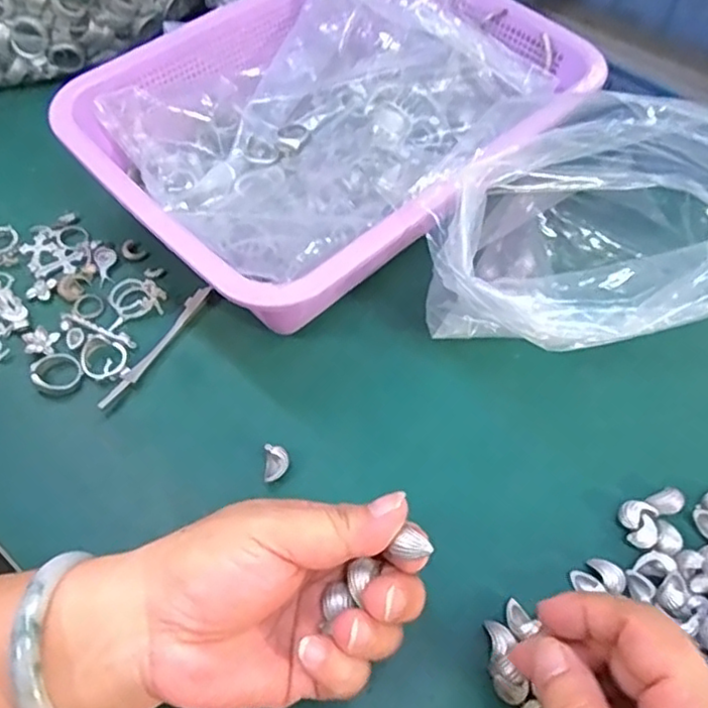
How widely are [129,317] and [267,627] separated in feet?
0.73

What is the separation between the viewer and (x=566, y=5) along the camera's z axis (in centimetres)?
59.4

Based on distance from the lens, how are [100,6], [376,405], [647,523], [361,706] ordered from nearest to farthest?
[361,706] < [647,523] < [376,405] < [100,6]

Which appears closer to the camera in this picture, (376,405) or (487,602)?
(487,602)

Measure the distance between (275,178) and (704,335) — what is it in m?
0.28

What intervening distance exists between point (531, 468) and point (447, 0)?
335mm

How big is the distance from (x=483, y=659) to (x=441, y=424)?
0.12 metres

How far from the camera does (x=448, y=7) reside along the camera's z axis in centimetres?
47.0

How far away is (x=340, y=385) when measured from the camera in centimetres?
37.7

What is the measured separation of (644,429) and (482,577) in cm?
12.9

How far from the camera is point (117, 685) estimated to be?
0.22 metres

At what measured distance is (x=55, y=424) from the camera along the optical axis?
1.176 feet

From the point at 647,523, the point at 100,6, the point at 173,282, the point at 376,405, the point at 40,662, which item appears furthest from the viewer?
the point at 100,6

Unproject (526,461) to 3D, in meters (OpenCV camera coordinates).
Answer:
(0.096, 0.060, 0.362)

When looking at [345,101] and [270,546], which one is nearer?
[270,546]

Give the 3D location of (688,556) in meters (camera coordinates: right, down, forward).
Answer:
(0.163, 0.099, 0.320)

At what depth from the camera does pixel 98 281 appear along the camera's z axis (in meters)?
0.41

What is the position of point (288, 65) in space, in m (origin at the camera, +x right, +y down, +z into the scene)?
(-0.045, -0.200, 0.448)

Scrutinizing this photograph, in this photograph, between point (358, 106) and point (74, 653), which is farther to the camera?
point (358, 106)

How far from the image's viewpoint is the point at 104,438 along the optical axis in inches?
13.95

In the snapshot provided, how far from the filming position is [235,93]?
0.45 metres

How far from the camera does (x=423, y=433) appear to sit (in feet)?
1.20

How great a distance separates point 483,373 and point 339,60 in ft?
0.80
